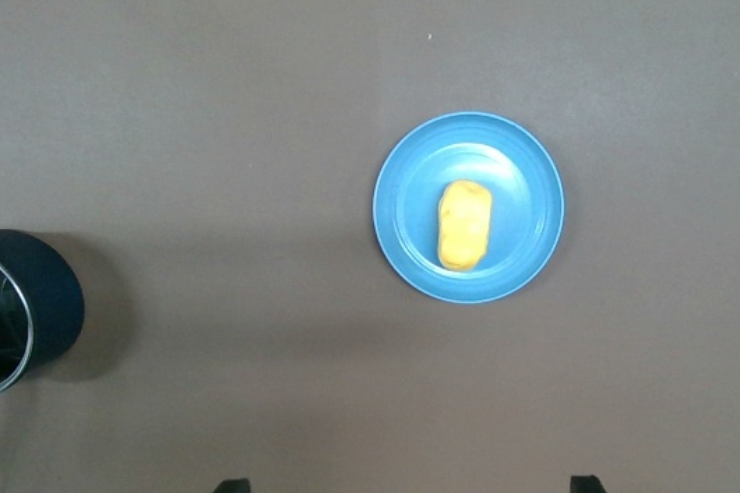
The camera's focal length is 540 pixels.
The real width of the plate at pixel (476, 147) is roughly 19.7 centimeters.
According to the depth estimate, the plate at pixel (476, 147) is 56.1 centimeters from the camera.
